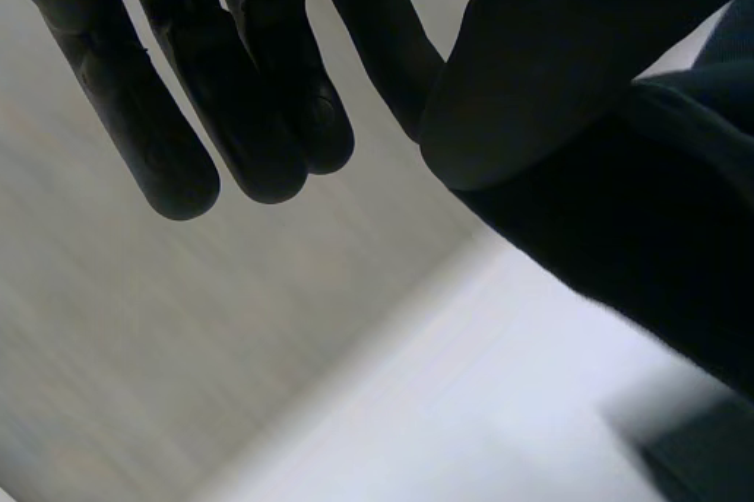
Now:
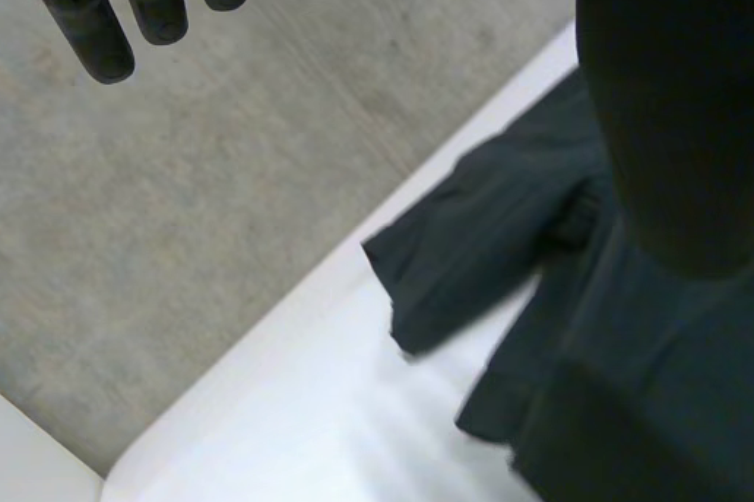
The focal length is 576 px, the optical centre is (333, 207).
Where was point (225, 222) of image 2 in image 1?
[264, 290]
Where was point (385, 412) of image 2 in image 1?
out of view
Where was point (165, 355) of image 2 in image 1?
[189, 441]
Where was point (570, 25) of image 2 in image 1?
hidden
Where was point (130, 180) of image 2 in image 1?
[158, 239]
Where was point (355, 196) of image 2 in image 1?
[413, 263]
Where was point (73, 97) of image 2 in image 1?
[99, 144]
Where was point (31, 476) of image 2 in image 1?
out of view
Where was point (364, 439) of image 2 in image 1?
out of view
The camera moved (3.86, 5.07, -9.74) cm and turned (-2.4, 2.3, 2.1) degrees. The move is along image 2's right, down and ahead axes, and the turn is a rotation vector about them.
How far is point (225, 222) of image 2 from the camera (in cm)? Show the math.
Match in image 1: (264, 290)
Lens distortion: small
With the camera's turn undone = (264, 290) rotated by (2.4, -2.3, -2.1) degrees = (244, 269)
Disparity in y = 269 - 222 = 47 px
Pixels from centre = 269 - 207 = 62 px
Depth = (focal length × move down - pixels from centre × move ahead) / disparity = (576 × 5.07 - 62 × (-9.74)) / 47 = (2920.32 - (-603.88)) / 47 = 3524.2 / 47 = 75.0 cm
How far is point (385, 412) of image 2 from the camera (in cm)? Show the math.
Match in image 1: out of view, so can't triangulate
Depth by eye ≈ 40.1 cm
